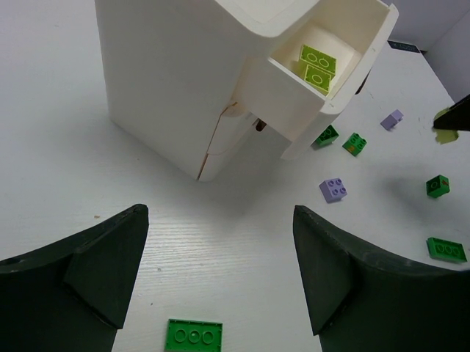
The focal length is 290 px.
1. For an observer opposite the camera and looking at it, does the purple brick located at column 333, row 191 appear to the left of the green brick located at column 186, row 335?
yes
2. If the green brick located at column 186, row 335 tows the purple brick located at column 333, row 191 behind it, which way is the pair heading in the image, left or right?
left
